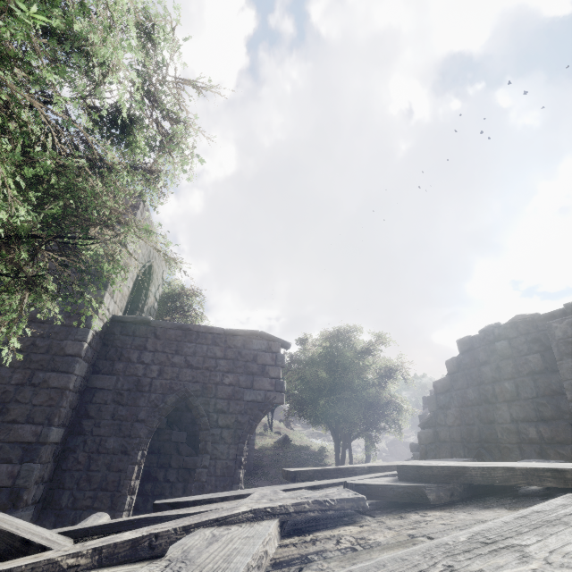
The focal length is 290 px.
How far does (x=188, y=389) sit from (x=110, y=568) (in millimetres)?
7979

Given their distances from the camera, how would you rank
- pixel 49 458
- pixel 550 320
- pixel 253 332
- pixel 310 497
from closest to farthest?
pixel 310 497 → pixel 550 320 → pixel 49 458 → pixel 253 332

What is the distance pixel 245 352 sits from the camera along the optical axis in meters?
9.98

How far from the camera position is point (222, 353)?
9.79 m

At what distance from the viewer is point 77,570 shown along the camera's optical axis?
4.96 feet

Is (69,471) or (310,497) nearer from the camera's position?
(310,497)

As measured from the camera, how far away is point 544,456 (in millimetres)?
5566

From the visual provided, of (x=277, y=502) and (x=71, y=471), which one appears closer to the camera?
(x=277, y=502)

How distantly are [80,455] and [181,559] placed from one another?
8.97 m

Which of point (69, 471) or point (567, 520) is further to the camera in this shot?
point (69, 471)

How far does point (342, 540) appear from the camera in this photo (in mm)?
1625

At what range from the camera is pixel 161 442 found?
1067cm

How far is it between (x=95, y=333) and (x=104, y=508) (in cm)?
458

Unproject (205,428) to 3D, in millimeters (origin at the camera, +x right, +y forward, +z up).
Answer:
(-2446, 8648, -4311)

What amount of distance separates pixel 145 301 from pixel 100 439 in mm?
6055

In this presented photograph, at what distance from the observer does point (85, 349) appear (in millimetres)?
7969

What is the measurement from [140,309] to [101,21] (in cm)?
1280

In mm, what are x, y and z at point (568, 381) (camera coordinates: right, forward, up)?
(5011, 5066, -1686)

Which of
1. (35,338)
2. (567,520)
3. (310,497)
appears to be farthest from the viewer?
(35,338)

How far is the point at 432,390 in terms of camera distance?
48.2 feet

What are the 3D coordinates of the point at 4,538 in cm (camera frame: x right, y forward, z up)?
(-186, 189, -167)

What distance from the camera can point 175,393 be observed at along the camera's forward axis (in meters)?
8.84

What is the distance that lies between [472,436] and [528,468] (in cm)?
622
